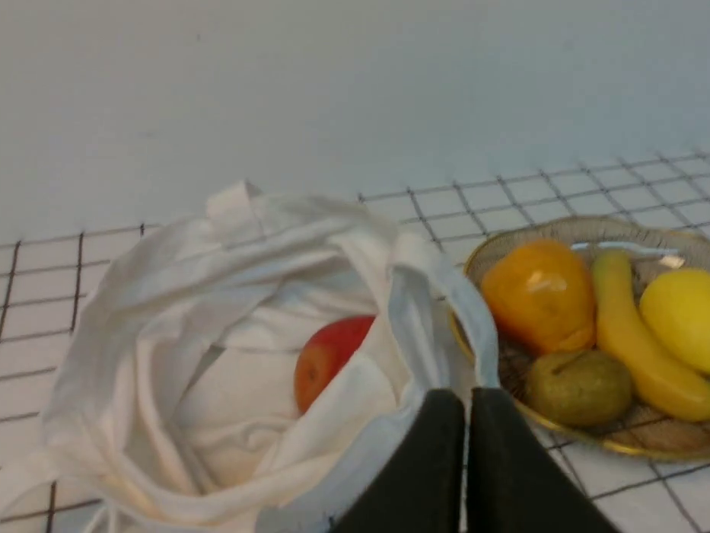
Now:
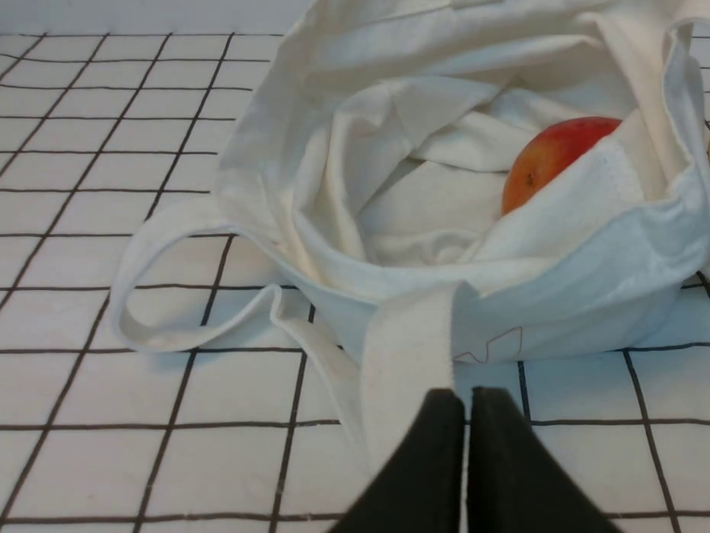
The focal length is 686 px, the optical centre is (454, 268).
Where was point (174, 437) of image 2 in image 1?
out of view
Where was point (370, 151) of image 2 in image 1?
[175, 359]
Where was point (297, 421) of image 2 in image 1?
out of view
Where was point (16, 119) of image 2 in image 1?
out of view
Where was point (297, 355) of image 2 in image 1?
out of view
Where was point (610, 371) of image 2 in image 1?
hidden
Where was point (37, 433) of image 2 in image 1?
out of view
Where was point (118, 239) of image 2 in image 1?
out of view
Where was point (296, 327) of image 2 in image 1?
out of view
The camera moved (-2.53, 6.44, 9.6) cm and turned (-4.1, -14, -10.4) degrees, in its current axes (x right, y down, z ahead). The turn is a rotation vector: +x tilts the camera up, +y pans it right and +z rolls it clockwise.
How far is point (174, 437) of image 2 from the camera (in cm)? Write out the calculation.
In image 1: out of view, so can't triangulate
Estimated depth ≈ 26.1 cm
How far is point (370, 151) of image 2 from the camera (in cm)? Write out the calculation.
In image 1: (175, 359)
Lens distortion: small
Without the rotation = (175, 359) rotated by (4.1, 14, 10.4) degrees = (350, 272)
Shift in y = 272 - 151 = 121 px
Pixels from centre = 272 - 268 = 4 px
Depth = (focal length × move down - pixels from centre × move ahead) / shift = (686 × 6.44 - 4 × 9.6) / 121 = (4417.84 - 38.4) / 121 = 4379.44 / 121 = 36.2 cm
